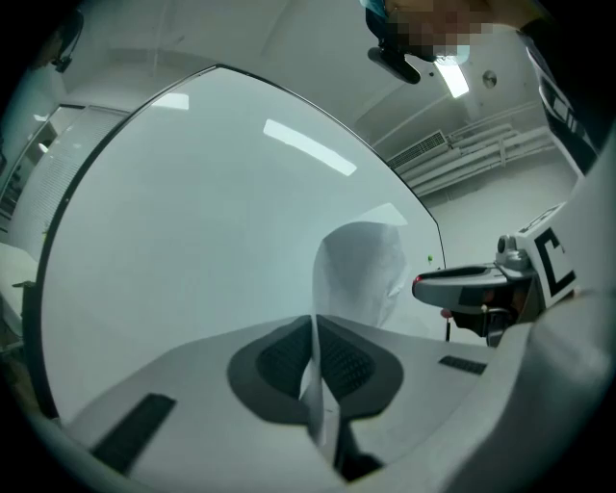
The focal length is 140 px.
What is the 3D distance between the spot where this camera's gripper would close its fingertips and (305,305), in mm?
62

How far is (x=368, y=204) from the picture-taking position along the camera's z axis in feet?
0.974

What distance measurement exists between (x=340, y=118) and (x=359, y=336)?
6.987 ft

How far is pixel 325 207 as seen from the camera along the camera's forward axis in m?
0.226

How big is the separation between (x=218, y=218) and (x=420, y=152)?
2.002m

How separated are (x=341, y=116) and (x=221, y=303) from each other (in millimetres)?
2110

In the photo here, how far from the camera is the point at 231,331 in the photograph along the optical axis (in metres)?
0.125

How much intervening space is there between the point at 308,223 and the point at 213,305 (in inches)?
5.93

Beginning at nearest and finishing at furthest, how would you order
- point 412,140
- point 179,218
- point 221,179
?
point 179,218
point 221,179
point 412,140

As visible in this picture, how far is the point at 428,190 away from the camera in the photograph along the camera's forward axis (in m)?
1.384

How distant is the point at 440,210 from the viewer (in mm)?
1532

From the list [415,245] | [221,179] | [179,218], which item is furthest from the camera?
[415,245]

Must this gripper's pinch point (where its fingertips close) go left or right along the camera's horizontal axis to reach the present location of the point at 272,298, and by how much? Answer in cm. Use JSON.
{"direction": "left", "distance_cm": 4.7}

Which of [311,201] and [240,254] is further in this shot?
[311,201]

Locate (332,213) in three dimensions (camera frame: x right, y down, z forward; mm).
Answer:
(39, -53, 231)

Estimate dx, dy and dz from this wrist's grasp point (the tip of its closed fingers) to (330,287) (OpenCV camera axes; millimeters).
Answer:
(14, -12, 30)

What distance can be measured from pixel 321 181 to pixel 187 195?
0.651ft

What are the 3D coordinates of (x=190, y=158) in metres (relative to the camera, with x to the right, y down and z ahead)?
(-0.144, -0.107, 0.132)

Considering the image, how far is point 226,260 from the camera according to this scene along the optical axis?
0.136 meters

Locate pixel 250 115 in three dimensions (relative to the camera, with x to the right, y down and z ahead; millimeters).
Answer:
(-100, -229, 192)

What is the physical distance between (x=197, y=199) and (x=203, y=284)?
9.0cm

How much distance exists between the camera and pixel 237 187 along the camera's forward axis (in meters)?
0.158

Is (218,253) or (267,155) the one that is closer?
(218,253)

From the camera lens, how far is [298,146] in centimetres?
23.0

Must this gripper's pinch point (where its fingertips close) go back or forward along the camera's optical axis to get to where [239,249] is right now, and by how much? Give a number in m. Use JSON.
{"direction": "forward", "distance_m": 0.035}

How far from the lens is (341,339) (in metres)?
0.074

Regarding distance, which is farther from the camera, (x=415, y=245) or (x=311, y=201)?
(x=415, y=245)
